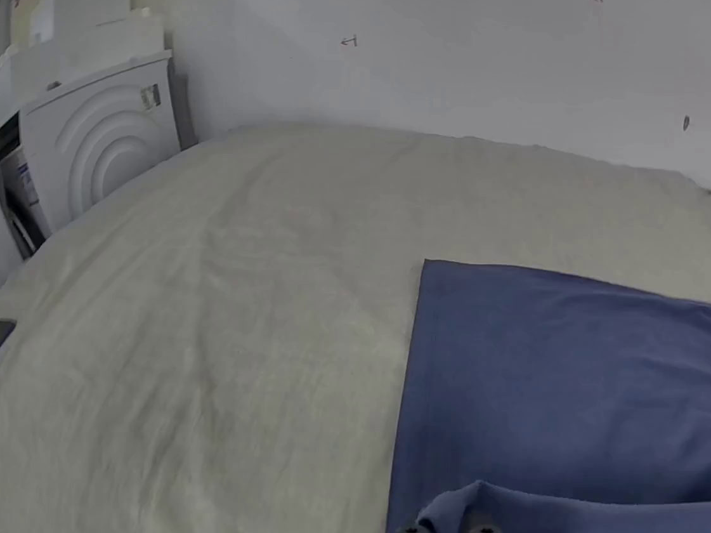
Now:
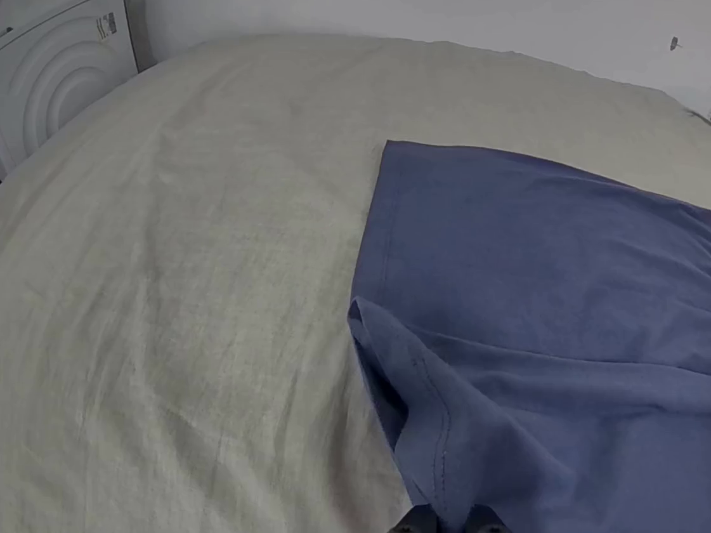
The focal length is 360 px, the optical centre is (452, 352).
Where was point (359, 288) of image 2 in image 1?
[404, 422]
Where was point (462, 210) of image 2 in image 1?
[496, 337]
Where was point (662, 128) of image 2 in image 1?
[680, 217]
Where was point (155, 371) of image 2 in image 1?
[211, 483]
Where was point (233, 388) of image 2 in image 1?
[289, 508]
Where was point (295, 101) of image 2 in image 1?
[335, 207]
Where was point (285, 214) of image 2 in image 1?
[332, 337]
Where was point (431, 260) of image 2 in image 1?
[470, 390]
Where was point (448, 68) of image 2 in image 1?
[476, 170]
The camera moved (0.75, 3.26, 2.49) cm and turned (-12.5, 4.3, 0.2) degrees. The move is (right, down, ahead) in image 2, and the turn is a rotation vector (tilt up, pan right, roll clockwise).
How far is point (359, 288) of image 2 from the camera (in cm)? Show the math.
Same point in image 1: (404, 422)
Lens distortion: small
Corrected for the turn = (404, 422) rotated by (12.5, -4.3, -0.2) degrees = (377, 343)
Parallax in y = 343 − 288 = 55 px
Pixels from centre = 343 − 352 = -9 px
Depth = (focal length × move down − pixels from centre × move ahead) / parallax = (360 × 3.26 − (-9) × 2.49) / 55 = (1173.6 − (-22.41)) / 55 = 1196.01 / 55 = 21.7 cm
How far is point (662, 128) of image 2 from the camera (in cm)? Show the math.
Same point in image 1: (680, 217)
Lens distortion: too large to triangulate
Depth by eye ≈ 51.8 cm
